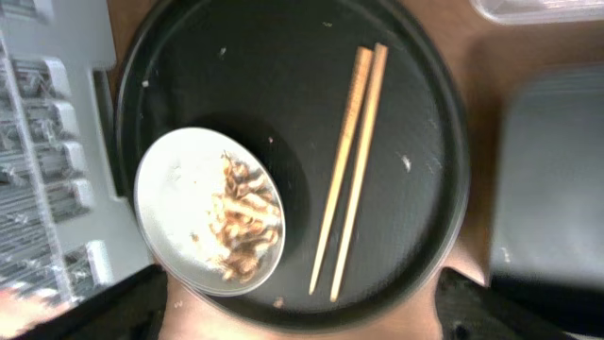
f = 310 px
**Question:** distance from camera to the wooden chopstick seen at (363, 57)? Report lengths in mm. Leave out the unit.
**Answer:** 255

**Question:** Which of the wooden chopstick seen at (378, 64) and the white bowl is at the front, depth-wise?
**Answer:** wooden chopstick

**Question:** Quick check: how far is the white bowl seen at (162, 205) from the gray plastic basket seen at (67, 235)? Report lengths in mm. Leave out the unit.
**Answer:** 94

